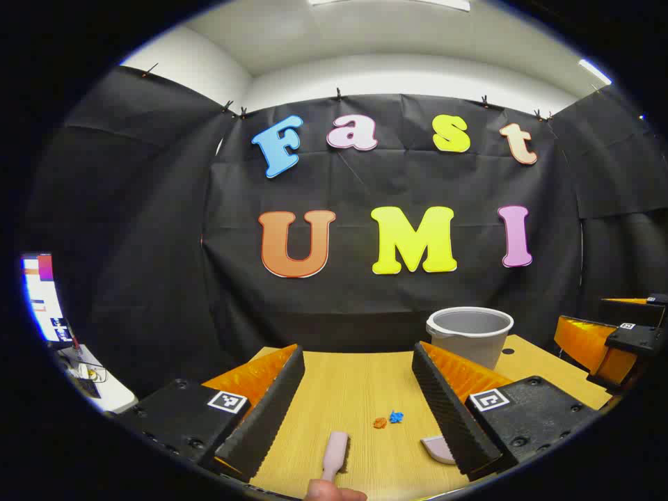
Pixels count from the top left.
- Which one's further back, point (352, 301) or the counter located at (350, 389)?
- Point (352, 301), by depth.
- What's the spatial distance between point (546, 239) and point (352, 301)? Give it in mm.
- roughly 800 mm
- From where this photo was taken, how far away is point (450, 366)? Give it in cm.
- About 9.5 cm.
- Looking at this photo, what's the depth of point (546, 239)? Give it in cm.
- About 54.6 cm.
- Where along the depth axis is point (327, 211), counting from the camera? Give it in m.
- Point (327, 211) sits about 0.734 m away.
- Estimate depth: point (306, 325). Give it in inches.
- About 28.6 in.
